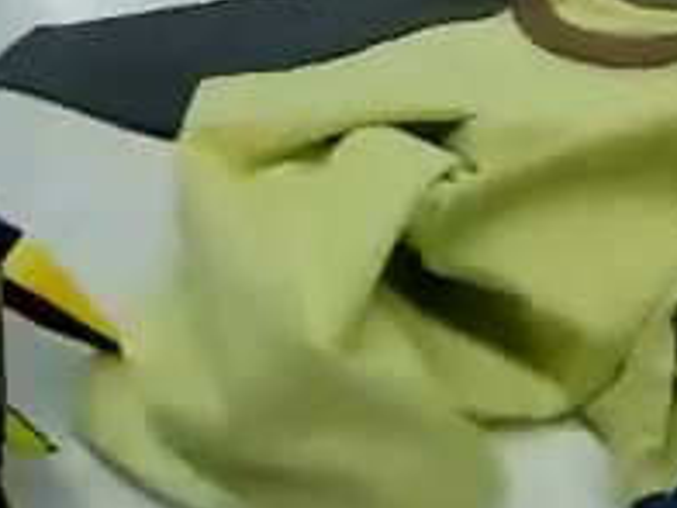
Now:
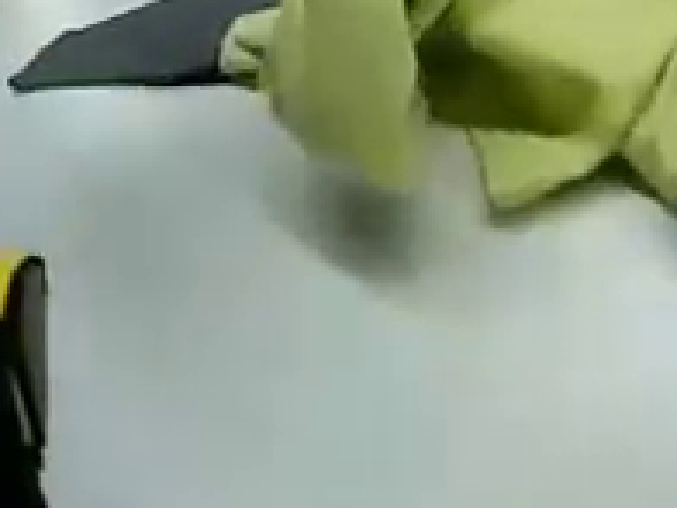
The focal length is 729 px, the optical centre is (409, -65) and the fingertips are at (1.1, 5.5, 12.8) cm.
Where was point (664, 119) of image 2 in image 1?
[629, 399]
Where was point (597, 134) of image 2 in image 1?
[564, 385]
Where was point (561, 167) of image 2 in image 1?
[524, 402]
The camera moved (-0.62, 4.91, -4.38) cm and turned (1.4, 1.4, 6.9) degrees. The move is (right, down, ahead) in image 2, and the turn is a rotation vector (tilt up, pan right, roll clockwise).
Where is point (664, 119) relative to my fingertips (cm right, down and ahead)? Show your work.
Same point in image 1: (629, 399)
Lens distortion: too large to triangulate
Depth by eye ≈ 18.4 cm
Right of the camera ≈ 6.9 cm
Down from the camera ≈ 5.0 cm
From the fingertips = (right, down, depth) - fingertips = (6.9, 5.0, 18.4) - (1.1, 5.5, 12.8) = (5.8, -0.5, 5.6) cm
Between the fingers? no
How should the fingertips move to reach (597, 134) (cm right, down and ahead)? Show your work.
Same point in image 1: (564, 385)
Lens distortion: too large to triangulate
Depth by eye ≈ 19.4 cm
Right of the camera ≈ 5.3 cm
Down from the camera ≈ 5.6 cm
From the fingertips = (right, down, depth) - fingertips = (5.3, 5.6, 19.4) - (1.1, 5.5, 12.8) = (4.2, 0.1, 6.6) cm
Between the fingers? no
